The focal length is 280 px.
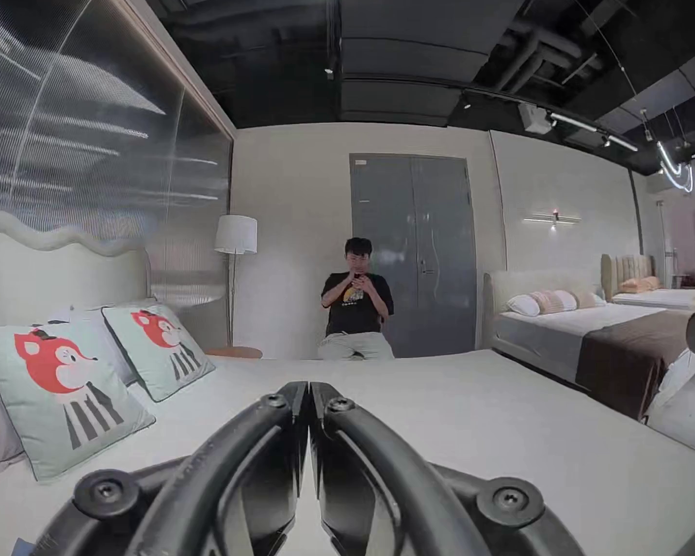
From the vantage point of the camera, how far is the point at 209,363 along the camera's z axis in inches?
44.18

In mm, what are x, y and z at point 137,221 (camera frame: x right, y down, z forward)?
(-1266, -338, 1322)

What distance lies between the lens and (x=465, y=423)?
2.316 feet

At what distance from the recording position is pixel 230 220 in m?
2.114

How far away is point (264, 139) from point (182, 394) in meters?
3.031

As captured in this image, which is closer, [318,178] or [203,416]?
[203,416]

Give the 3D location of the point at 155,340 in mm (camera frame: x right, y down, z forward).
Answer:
(-733, 251, 877)

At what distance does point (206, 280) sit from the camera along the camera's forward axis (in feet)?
7.723

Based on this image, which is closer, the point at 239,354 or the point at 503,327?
the point at 239,354

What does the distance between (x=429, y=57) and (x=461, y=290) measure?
8.121ft

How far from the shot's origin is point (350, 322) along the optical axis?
1.853m

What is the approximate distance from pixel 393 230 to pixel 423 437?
259.2 cm

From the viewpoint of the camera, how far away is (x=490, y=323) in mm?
2941

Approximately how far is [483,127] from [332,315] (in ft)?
10.601

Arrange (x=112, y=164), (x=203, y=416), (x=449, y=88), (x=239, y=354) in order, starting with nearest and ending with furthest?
(x=203, y=416), (x=112, y=164), (x=239, y=354), (x=449, y=88)

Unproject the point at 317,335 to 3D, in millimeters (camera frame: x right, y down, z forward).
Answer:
(-318, 623, 2929)

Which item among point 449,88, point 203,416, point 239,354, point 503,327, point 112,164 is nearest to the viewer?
point 203,416

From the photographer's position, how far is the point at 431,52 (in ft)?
5.907

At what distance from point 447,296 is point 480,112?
2569mm

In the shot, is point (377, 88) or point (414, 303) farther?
point (414, 303)

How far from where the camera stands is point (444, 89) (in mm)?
2330

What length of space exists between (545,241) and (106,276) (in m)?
4.397

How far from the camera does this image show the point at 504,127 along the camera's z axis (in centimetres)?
312.1
